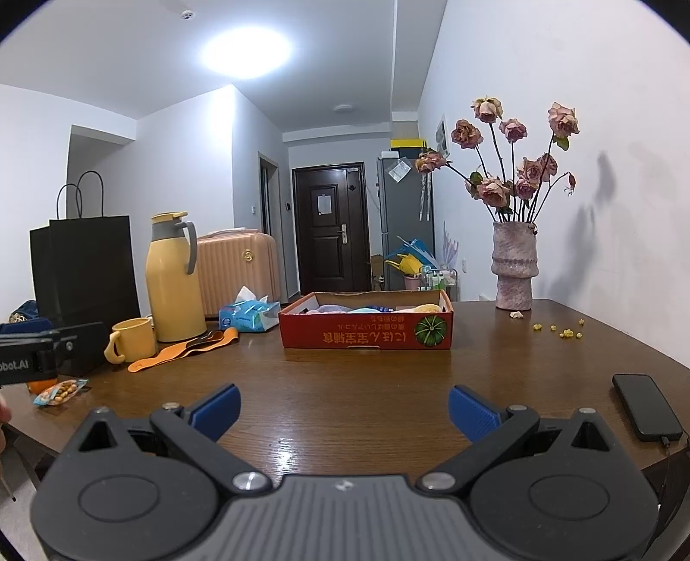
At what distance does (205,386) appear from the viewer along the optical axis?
0.462m

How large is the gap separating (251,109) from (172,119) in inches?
38.06

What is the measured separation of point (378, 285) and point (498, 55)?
378.8cm

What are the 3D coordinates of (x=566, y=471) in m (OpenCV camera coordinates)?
(0.047, 0.034, 0.050)

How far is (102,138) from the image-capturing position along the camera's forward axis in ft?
7.908

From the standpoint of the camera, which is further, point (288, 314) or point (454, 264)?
point (454, 264)

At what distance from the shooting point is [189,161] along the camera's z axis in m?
2.807

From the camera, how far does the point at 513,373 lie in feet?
1.432

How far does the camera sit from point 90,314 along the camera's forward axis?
0.526 meters

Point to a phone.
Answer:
(647,406)

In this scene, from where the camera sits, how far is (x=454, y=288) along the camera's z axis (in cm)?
232.0

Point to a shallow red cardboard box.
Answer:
(367, 335)

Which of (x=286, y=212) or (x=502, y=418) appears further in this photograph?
(x=286, y=212)

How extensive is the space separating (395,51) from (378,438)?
291.9cm

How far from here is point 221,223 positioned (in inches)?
115.44

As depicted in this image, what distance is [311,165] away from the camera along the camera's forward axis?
15.730 ft

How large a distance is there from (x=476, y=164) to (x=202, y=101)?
2.898 metres

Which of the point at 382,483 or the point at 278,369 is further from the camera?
the point at 278,369

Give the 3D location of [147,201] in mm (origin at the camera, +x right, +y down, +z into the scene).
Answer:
(-2222, -1232, 2932)

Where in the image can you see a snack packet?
[58, 392]
